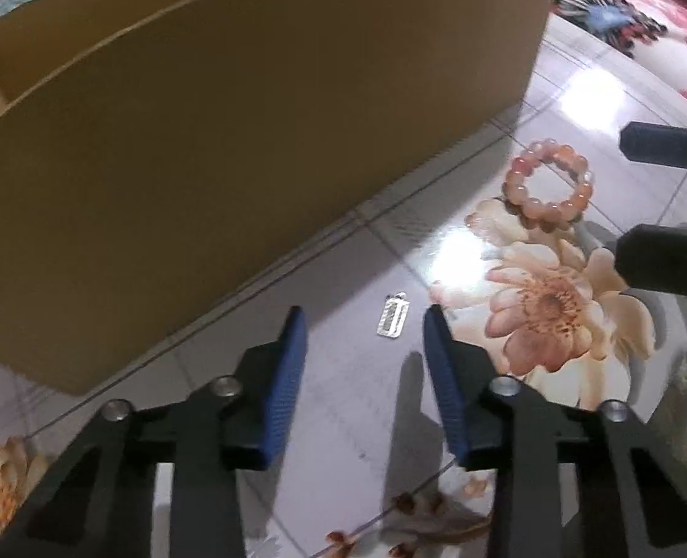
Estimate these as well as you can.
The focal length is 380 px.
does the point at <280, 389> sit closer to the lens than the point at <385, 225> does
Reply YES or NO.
YES

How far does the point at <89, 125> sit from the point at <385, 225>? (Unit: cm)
about 12.5 centimeters

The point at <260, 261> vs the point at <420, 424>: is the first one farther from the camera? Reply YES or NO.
YES

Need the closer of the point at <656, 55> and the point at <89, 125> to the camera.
the point at <89, 125>

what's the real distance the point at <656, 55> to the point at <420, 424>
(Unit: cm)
about 33.1 centimeters

